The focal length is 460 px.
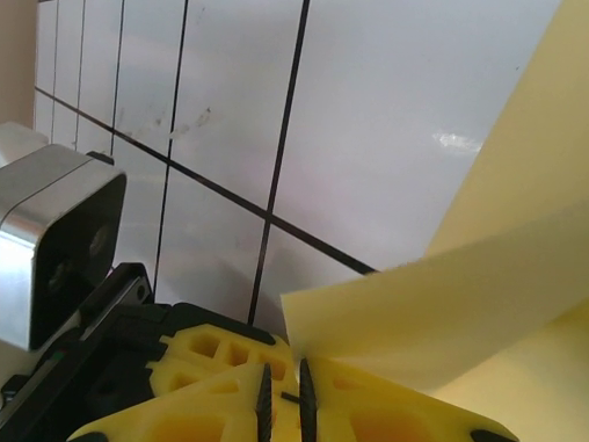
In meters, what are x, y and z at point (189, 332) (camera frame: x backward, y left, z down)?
(-0.157, 0.036, 0.038)

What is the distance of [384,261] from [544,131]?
5.7cm

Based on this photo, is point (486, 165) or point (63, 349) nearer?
point (486, 165)

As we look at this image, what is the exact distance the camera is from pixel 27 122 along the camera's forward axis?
58.5 centimetres

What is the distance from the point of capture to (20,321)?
107mm

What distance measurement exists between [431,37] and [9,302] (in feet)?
0.418

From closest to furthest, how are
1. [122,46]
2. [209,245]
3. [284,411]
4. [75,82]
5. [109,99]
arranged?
[284,411], [209,245], [122,46], [109,99], [75,82]

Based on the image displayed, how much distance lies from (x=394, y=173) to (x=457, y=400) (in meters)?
0.065

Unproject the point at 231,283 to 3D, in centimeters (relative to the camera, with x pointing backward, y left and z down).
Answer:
(-21.0, 2.9, 2.9)

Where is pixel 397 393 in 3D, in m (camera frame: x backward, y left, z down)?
(-0.074, -0.016, 0.028)

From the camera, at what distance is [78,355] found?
5.59 inches

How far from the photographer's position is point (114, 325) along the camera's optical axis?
0.509ft

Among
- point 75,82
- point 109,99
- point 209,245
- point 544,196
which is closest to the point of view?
point 544,196

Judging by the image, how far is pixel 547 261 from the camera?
3.95 inches

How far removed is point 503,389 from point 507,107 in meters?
0.068

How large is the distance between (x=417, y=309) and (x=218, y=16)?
0.565 feet

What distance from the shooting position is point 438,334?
0.334ft

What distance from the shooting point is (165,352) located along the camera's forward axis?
0.148m

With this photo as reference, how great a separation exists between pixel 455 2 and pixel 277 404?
0.410 ft

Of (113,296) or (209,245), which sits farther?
(209,245)

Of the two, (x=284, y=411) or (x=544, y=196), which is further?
(x=284, y=411)

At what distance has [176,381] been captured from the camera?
0.457 ft

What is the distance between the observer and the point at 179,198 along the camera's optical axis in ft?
0.818
